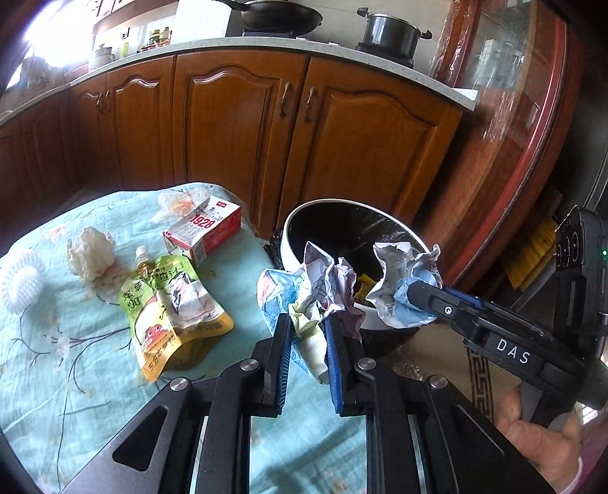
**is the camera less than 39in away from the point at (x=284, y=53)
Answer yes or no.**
Yes

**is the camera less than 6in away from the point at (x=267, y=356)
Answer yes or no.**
Yes

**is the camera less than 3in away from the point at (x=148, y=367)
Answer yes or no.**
No

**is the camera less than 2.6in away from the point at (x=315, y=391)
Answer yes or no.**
No

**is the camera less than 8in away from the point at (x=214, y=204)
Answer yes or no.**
No

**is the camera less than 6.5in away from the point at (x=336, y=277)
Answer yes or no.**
Yes

